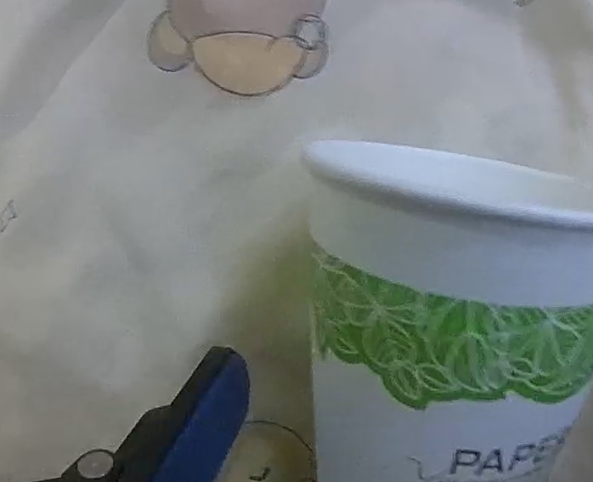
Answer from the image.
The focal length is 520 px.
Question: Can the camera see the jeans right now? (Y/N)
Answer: N

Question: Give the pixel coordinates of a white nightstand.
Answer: white nightstand not visible

Question: I'd like the distance from the camera to the spot at (441,267). Report lengths in meters. Roughly is fine. Number only.
Answer: 0.07

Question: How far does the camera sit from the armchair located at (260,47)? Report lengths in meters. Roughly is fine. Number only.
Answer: not in view

Question: From where this photo was taken, how far away is the spot at (248,363)? Report lengths in meters. Roughly is fine. Number only.
Answer: 0.13

